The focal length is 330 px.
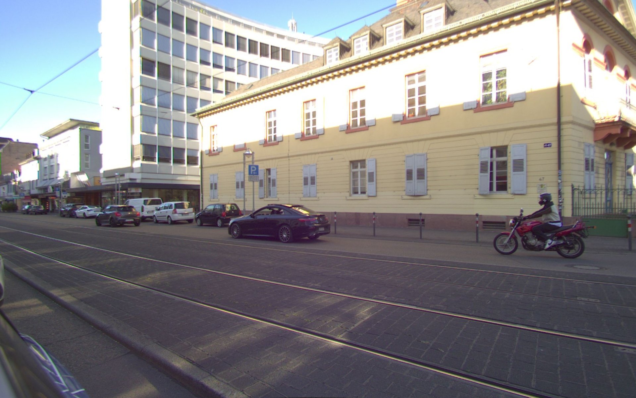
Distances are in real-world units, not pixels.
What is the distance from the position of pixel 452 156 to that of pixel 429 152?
1.10 m

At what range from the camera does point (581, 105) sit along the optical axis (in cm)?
1322

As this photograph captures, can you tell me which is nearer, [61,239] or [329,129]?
[61,239]

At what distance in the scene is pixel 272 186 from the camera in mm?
23139

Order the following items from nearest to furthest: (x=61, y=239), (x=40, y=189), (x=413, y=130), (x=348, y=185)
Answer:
(x=61, y=239) → (x=413, y=130) → (x=348, y=185) → (x=40, y=189)

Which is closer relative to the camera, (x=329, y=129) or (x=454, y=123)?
(x=454, y=123)

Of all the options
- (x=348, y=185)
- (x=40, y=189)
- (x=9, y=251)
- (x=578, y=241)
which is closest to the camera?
(x=578, y=241)

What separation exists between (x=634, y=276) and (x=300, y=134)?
1772 centimetres

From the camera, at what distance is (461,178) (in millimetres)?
15182

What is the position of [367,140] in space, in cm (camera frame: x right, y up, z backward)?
(301, 310, -1826)

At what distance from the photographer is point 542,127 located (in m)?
13.2

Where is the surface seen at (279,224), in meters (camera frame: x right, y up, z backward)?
(-1.25, -0.97, -12.47)

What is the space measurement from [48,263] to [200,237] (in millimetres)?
7123

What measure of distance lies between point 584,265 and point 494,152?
8.20 metres

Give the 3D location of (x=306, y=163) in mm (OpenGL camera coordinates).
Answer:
(-400, 2138, -21109)

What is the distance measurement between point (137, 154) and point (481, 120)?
36.7 metres

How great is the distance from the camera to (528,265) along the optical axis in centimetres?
746

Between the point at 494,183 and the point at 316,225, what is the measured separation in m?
8.51

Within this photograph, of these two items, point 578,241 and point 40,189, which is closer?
point 578,241

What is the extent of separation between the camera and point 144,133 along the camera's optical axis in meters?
37.6

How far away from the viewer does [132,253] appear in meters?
9.46

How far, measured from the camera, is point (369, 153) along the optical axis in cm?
1823

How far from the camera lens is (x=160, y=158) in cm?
3904
